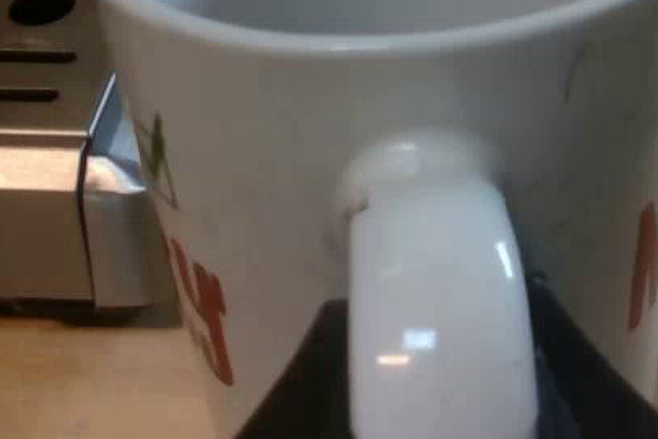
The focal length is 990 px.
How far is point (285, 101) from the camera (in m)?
0.10
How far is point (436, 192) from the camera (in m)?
0.10
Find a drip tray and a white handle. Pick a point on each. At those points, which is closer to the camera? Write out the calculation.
Drip tray: pixel (13, 186), depth ~ 25.1 cm
White handle: pixel (442, 355), depth ~ 8.4 cm
Comparison: 8.4 < 25.1
Answer: white handle
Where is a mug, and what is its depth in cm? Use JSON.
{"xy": [363, 18], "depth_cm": 17.5}
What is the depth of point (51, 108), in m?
0.26
